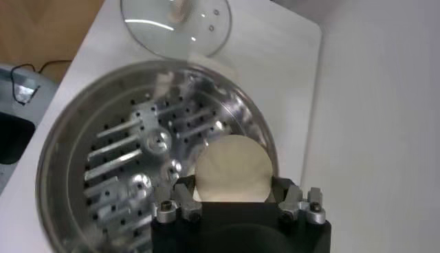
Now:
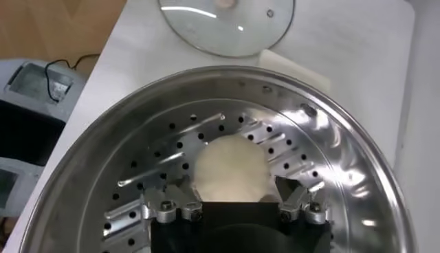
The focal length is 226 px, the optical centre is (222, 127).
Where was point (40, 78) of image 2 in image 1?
[5, 81]
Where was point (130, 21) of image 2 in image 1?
[99, 31]
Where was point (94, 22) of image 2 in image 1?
[60, 30]
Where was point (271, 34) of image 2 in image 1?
[213, 44]
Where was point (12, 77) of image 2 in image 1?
out of view
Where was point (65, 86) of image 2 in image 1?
[31, 89]
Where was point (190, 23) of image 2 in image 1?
[149, 34]
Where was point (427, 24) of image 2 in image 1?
[328, 40]
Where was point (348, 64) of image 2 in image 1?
[273, 68]
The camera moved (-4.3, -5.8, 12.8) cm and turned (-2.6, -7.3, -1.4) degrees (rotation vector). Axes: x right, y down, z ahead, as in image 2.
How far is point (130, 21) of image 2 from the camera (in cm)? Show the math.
In image 1: (99, 31)
Lens distortion: small
Corrected for the turn = (99, 31) rotated by (2.6, 7.3, 1.4) degrees = (134, 22)
Disparity in x = 134 - 130 = 4 px, too small to triangulate
Estimated depth ~ 41.5 cm
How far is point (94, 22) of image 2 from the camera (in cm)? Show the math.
In image 1: (60, 30)
Lens distortion: small
Corrected for the turn = (60, 30) rotated by (2.6, 7.3, 1.4) degrees = (100, 22)
Disparity in x = 100 - 94 = 6 px, too small to triangulate
Estimated depth ~ 121.6 cm
